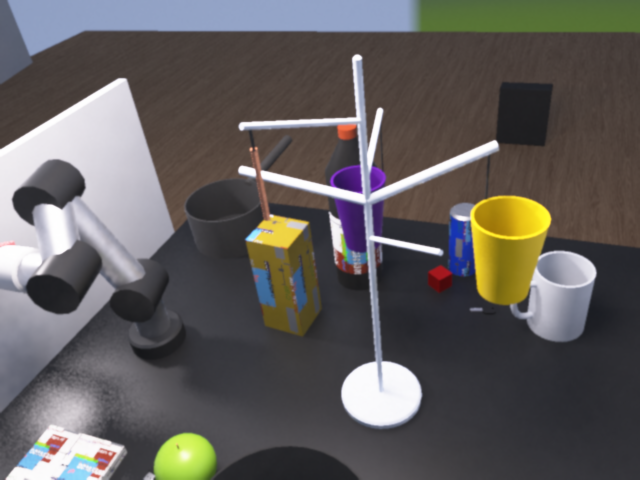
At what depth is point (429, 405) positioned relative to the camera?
33.30 inches

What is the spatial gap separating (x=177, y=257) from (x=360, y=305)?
0.42 meters

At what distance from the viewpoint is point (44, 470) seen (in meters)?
0.81

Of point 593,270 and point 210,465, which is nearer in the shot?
point 210,465

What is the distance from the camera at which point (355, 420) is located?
83.5cm

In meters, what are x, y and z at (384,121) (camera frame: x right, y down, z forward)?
(0.402, -0.739, 3.584)

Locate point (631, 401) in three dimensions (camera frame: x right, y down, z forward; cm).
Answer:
(44.1, 22.9, 81.4)

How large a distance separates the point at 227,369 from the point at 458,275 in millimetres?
450

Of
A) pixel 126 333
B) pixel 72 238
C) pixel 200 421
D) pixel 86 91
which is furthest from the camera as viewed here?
pixel 86 91

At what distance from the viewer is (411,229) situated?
1.21 metres

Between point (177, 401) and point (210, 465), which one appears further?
point (177, 401)

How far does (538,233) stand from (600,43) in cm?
433.6

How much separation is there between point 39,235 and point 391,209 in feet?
6.93

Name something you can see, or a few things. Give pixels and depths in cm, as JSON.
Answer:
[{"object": "can", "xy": [461, 241], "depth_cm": 101.7}]

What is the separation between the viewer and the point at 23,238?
110.9 cm

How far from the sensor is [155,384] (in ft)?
3.07

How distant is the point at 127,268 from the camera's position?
0.91 meters

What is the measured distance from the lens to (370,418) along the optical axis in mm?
822
